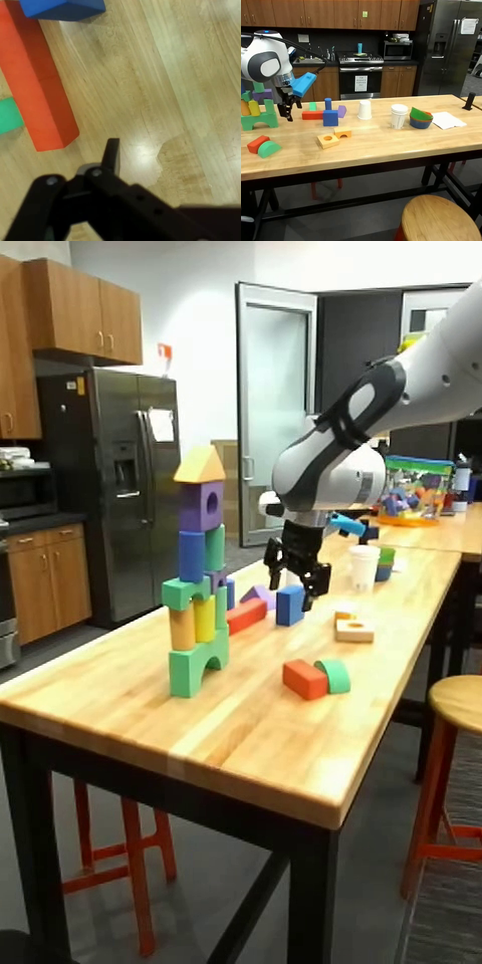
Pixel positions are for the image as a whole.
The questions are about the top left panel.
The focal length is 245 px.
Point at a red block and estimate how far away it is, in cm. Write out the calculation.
Position in the image: (27, 77)
Edges: (8, 84), (54, 63)
Span in the image = sqrt((54 - 8)**2 + (84 - 63)**2) = 51 px
Real span ~ 5.1 cm
Distance = focal length * real span / span in the image = 245 * 5.1 / 51 = 24.5 cm
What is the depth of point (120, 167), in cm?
30.1
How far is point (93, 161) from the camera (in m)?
0.307
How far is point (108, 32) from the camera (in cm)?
24.9
